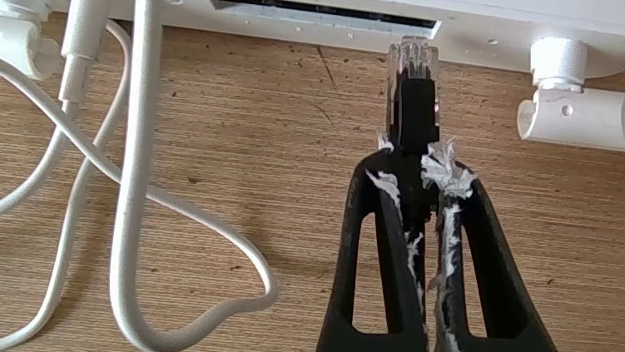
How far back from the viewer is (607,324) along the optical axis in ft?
0.490

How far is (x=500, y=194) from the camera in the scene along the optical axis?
0.157 m

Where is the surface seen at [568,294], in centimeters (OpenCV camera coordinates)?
(7.6, 3.5, 15.1)

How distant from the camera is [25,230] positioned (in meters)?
0.162

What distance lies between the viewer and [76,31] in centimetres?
14.0

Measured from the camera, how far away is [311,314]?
0.154m

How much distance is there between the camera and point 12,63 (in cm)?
14.0

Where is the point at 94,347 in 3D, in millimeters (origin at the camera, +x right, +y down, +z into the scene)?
(-61, 48, 156)

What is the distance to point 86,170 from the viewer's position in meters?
0.159

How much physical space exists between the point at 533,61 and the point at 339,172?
6.2 centimetres

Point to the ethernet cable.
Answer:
(414,106)

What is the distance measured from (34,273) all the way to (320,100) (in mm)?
95

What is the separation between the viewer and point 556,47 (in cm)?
13.4

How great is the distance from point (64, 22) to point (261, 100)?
62 mm
